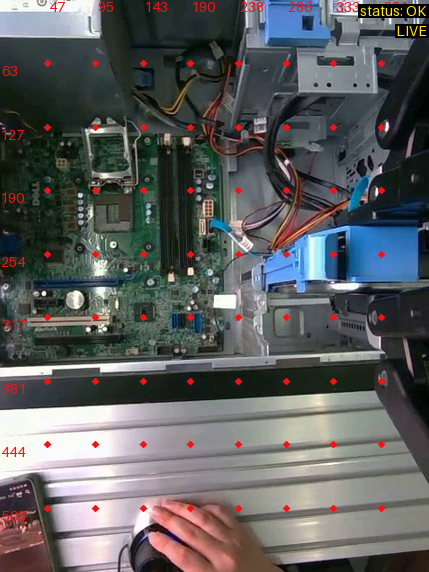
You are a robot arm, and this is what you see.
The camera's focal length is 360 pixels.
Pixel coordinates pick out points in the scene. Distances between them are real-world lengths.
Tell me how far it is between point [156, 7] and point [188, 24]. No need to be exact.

4 cm

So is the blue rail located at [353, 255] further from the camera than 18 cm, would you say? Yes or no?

no

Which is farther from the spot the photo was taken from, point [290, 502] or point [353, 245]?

point [290, 502]

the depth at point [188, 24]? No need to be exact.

37 cm

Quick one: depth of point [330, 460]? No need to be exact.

43 cm

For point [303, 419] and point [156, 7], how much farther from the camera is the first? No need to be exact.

7 cm

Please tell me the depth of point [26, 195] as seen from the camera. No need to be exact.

39 cm

